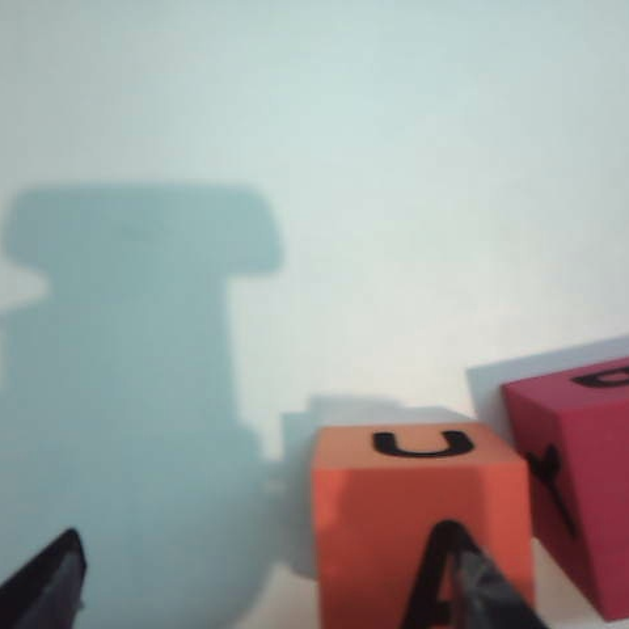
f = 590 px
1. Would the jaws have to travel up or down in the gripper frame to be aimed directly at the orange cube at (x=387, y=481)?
Move the gripper down.
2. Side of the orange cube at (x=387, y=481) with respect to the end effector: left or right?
My answer: right.
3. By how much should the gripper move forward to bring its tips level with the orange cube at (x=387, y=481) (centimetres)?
Looks like 4.0 cm.
